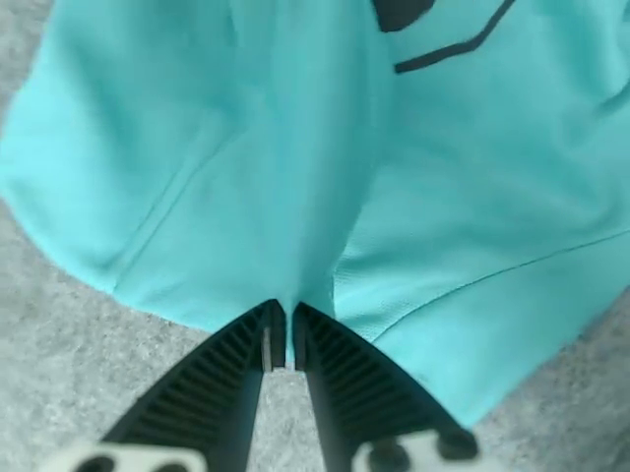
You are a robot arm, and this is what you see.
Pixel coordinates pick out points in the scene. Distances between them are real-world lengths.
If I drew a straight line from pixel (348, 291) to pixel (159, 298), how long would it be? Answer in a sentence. It's about 79 mm.
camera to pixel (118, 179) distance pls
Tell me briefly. Looks like 169 mm.
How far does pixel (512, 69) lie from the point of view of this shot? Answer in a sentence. Pixel (512, 69) sits about 162 mm away.
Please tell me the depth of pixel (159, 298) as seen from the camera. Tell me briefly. Maybe 185 mm.
